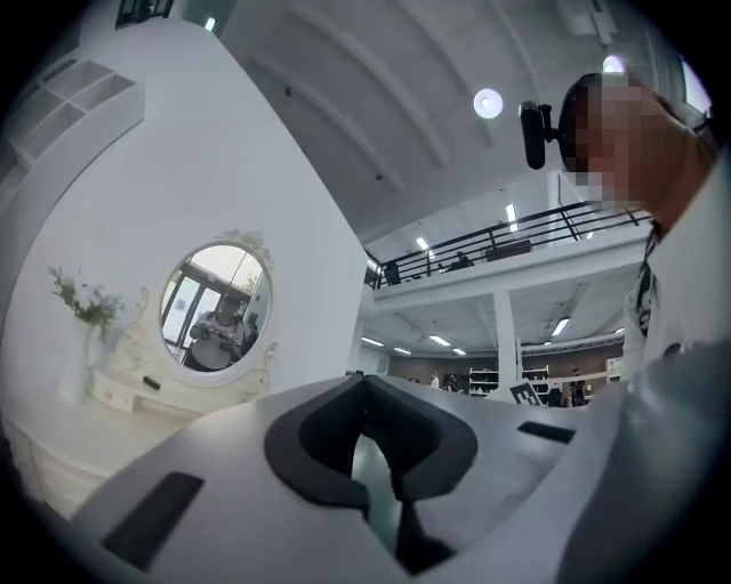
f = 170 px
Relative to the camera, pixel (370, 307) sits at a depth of 3.66 m.
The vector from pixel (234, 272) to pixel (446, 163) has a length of 5.33 m.
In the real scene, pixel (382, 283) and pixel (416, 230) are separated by 2.66 m, point to point.
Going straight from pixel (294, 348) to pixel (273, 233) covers 0.60 m.
